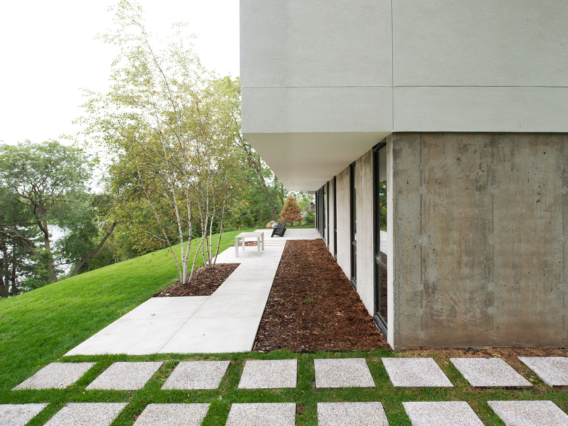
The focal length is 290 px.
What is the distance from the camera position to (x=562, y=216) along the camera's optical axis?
325 cm

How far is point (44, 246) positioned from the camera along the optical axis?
792 inches

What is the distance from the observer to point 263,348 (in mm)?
3579

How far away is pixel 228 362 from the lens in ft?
10.6

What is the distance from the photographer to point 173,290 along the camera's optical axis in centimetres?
628

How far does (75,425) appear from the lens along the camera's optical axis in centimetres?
236

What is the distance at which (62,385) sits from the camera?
9.64ft

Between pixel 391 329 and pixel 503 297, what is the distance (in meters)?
1.33

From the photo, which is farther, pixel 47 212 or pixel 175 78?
pixel 47 212

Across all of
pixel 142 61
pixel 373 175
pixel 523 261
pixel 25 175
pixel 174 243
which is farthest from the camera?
pixel 25 175

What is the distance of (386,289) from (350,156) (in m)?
2.37

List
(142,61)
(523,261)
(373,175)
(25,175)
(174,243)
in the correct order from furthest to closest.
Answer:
(25,175)
(174,243)
(142,61)
(373,175)
(523,261)

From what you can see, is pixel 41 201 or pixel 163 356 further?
pixel 41 201

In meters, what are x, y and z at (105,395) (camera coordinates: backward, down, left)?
(-2.73, 1.66, 1.61)

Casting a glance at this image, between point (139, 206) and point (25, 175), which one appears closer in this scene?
point (139, 206)

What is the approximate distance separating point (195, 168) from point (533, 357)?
20.8 ft

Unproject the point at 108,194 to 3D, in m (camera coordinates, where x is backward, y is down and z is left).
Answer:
(-6.66, -0.41, 3.86)

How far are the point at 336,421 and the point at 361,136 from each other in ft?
9.51

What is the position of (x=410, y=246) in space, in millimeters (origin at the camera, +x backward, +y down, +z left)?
(-3310, 381, -1468)

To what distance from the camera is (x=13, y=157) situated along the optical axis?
17559 millimetres

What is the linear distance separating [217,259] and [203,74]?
224 inches

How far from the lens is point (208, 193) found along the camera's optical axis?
7.02 m

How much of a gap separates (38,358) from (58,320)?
5.11 feet
